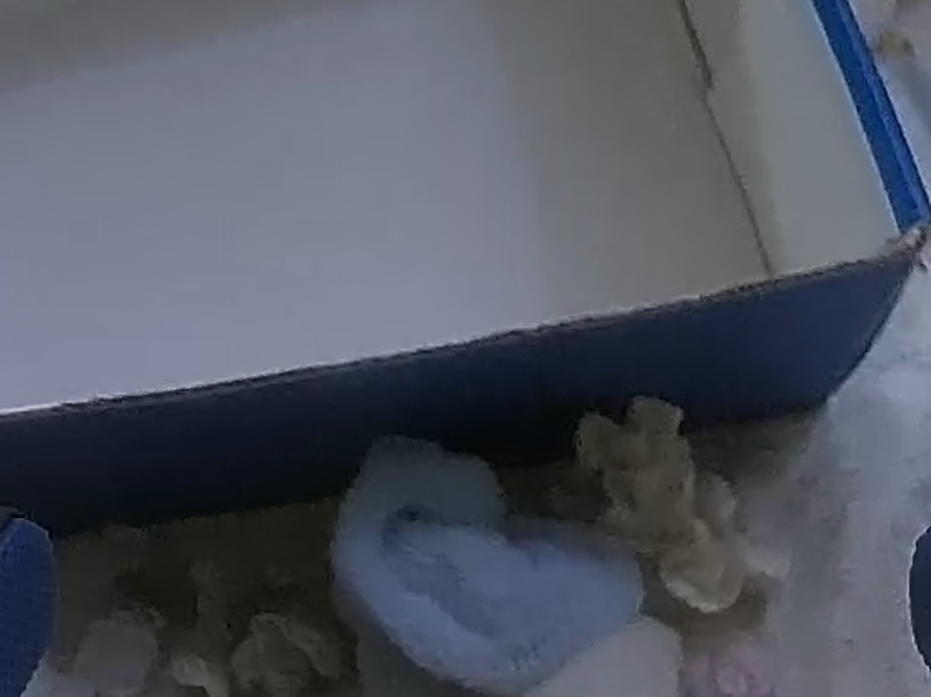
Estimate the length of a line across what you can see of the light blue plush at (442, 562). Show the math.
Physical size ≈ 5.9 cm
Edge pixels: (343, 505), (586, 646)
Size in pixels = √((586 - 343)² + (646 - 505)²) = 281 px
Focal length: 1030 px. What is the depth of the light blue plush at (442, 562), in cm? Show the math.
Distance from the camera = focal length × physical size / size in pixels = 1030 × 5.9 / 281 = 21.6 cm
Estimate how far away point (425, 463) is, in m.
0.219
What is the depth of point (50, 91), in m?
0.376
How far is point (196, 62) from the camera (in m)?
0.370
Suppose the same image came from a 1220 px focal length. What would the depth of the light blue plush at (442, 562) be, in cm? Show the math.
Distance from the camera = focal length × physical size / size in pixels = 1220 × 5.9 / 281 = 25.6 cm
